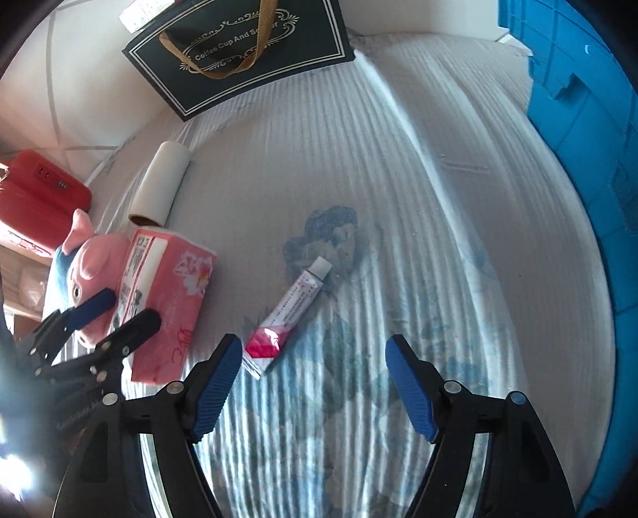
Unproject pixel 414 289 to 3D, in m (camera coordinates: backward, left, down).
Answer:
(-0.137, -0.059, 0.013)

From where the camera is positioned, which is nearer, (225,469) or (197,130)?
(225,469)

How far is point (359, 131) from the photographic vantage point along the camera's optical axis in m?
0.189

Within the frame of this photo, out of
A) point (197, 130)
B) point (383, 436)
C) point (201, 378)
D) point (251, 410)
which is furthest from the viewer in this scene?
point (197, 130)

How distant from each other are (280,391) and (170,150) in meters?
0.272

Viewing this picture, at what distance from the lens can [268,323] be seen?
15.6 centimetres

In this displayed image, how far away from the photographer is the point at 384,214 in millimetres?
159

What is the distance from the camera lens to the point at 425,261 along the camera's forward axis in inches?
5.55

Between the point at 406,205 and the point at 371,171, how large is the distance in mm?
39

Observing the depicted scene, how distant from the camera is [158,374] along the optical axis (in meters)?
0.140

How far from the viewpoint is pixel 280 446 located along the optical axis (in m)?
0.130

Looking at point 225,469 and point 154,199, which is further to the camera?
point 154,199

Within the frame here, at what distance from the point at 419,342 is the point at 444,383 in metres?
0.061

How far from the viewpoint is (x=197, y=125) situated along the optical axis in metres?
0.274

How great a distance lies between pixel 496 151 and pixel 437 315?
0.143 m

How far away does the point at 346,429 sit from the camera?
0.123 meters

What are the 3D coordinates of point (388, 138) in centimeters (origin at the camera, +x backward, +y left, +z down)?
(-18.0, -6.2, -10.9)

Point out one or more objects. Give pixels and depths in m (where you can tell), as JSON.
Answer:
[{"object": "blue crate", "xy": [577, 118]}, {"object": "small ointment tube", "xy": [294, 307], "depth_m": 0.156}, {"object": "ribbed white mat", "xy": [398, 199], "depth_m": 0.161}]
